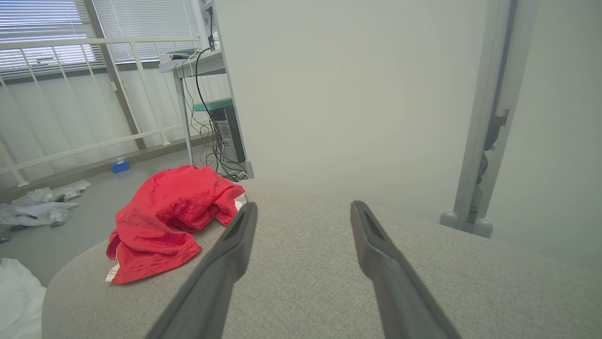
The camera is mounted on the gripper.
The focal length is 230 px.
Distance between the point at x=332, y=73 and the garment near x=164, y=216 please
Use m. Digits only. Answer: 0.589
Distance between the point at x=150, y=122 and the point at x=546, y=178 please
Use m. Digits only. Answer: 2.479
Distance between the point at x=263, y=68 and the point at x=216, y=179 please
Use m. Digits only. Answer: 0.589
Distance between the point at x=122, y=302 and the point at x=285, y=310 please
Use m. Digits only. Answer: 0.220
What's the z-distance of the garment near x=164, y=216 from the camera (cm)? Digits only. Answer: 34.5
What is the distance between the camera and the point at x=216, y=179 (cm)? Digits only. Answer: 46.1
